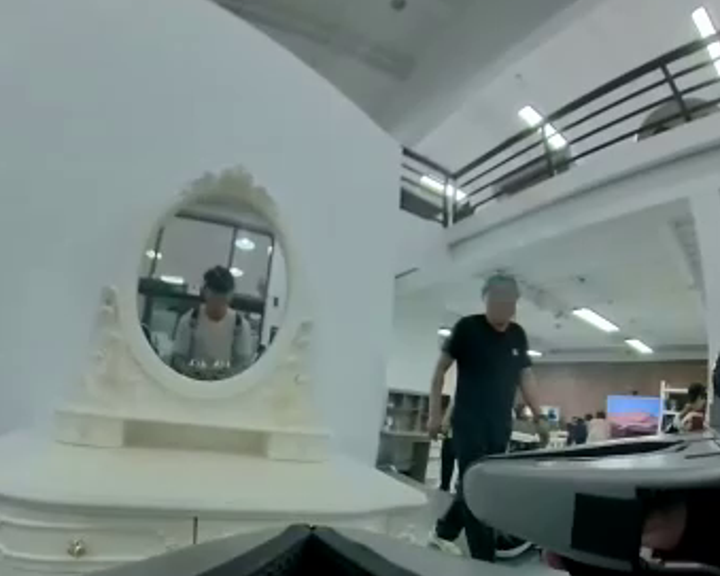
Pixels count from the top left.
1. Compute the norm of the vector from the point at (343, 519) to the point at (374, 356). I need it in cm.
Just about 66.4cm.
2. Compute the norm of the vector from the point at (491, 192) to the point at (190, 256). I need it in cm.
Just about 348.6cm.
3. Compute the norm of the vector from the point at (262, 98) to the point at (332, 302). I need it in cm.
Just about 79.6cm.
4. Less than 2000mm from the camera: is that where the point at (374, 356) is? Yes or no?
yes
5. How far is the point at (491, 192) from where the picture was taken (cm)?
Roughly 359.6cm from the viewpoint.
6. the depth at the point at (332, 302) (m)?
The point at (332, 302) sits about 1.070m away.
